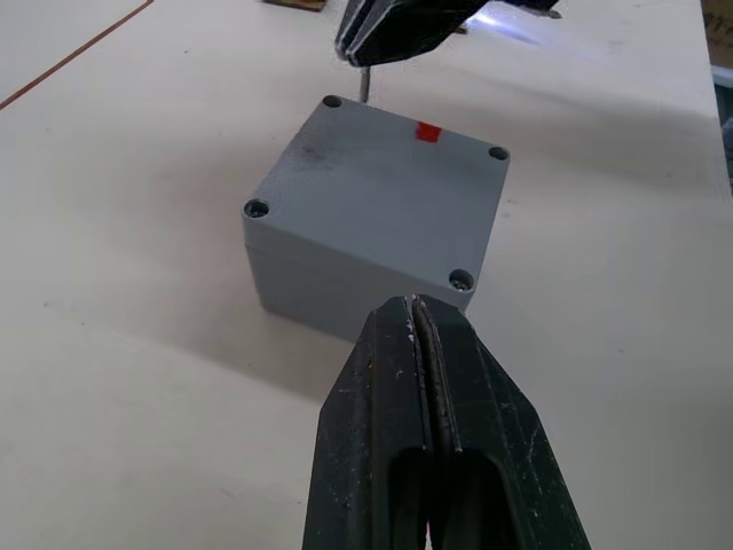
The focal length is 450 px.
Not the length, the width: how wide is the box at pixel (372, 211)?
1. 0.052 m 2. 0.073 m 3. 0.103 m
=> 2
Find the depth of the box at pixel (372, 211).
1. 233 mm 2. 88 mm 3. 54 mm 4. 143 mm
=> 4
